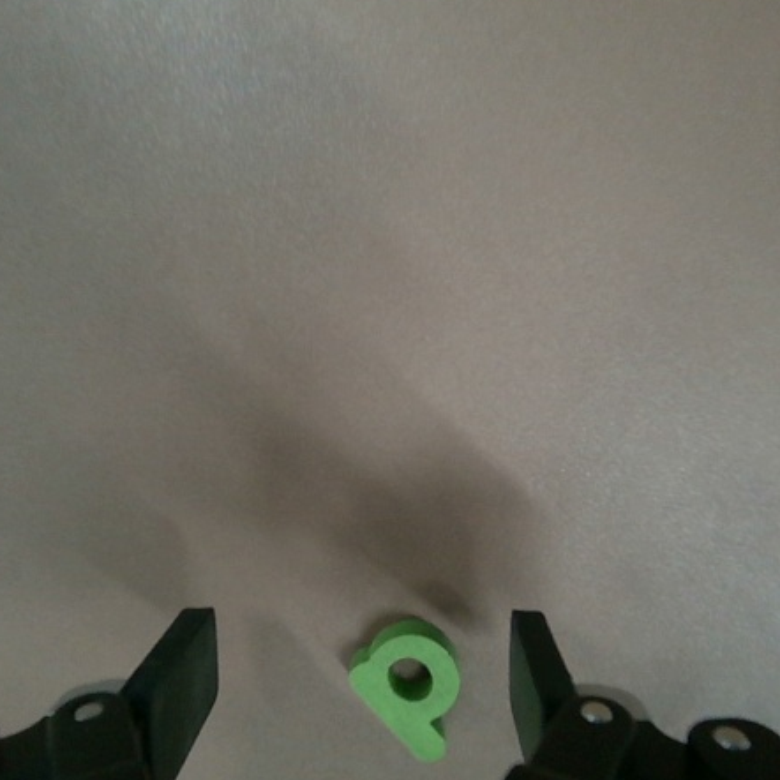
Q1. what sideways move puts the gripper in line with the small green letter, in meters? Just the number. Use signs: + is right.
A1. 0.012

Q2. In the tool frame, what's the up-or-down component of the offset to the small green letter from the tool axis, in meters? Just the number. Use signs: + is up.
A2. -0.010

